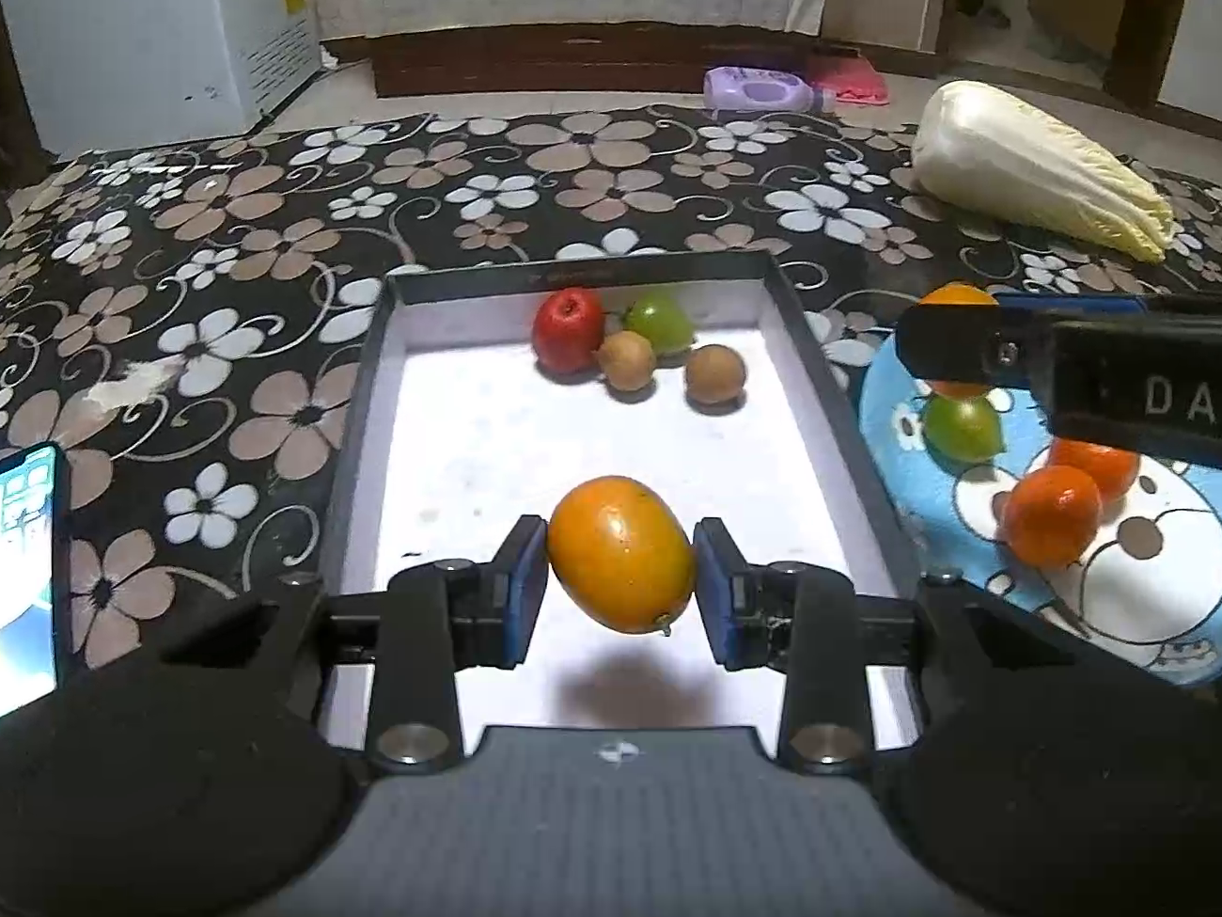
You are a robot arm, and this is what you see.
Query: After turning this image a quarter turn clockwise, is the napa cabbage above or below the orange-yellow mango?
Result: Below.
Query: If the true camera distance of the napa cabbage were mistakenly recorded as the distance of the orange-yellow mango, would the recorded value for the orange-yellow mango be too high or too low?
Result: Too high.
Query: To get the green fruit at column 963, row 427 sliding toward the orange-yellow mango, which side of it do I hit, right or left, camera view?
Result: Right.
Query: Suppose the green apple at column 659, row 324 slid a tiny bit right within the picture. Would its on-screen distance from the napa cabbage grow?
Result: No.
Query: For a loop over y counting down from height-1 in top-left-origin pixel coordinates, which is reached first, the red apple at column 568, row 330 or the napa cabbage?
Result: The red apple.
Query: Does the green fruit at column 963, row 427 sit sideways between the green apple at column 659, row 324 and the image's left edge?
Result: No.
